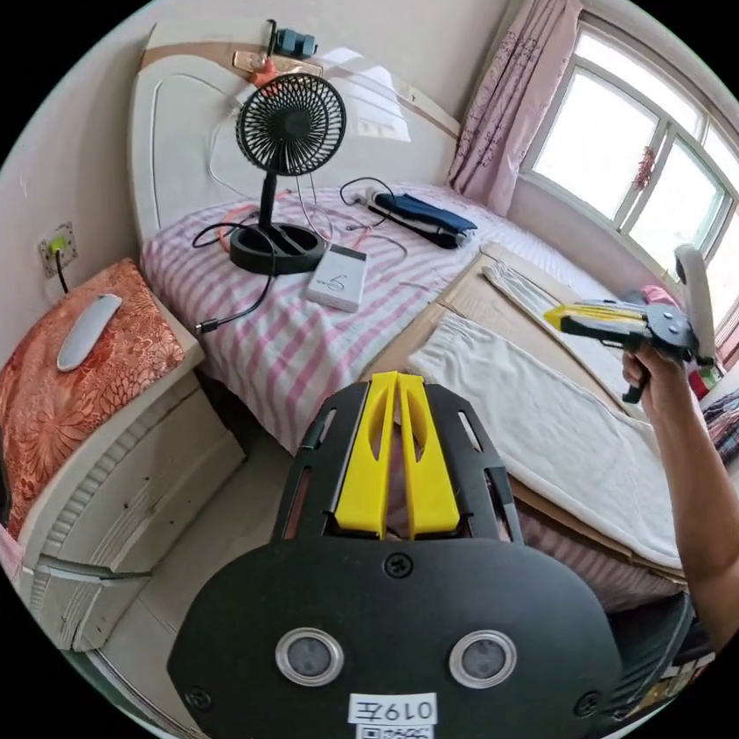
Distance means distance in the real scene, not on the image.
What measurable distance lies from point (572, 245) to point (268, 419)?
2986 mm

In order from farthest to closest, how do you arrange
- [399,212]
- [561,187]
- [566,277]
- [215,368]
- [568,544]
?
[561,187], [566,277], [399,212], [215,368], [568,544]

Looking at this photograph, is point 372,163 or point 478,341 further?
point 372,163

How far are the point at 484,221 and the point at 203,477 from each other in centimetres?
213.3

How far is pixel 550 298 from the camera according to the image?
2.703 ft

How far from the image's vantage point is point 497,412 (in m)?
0.357

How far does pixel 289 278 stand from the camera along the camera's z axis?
1.547ft

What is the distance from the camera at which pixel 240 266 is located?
1.489 feet

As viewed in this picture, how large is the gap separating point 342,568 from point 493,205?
8.946 feet

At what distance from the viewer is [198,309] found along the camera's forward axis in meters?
0.414

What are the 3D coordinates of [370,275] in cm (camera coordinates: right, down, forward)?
(0.0, -22.9, 58.0)

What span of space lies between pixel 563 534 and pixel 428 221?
101.1 centimetres

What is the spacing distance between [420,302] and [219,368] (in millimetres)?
472

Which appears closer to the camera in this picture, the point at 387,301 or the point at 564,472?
the point at 564,472

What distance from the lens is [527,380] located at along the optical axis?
42.5 cm

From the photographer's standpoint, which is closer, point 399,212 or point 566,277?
point 399,212

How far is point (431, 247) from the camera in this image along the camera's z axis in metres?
0.819

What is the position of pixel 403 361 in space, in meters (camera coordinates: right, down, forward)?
(0.054, -0.013, 0.389)

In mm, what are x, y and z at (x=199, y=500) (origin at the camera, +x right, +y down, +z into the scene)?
(-606, 449, 677)

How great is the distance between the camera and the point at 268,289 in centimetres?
43.9

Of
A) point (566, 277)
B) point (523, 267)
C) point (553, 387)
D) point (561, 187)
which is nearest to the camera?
point (553, 387)

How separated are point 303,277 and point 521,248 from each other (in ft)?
5.054

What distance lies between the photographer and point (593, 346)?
65.5cm
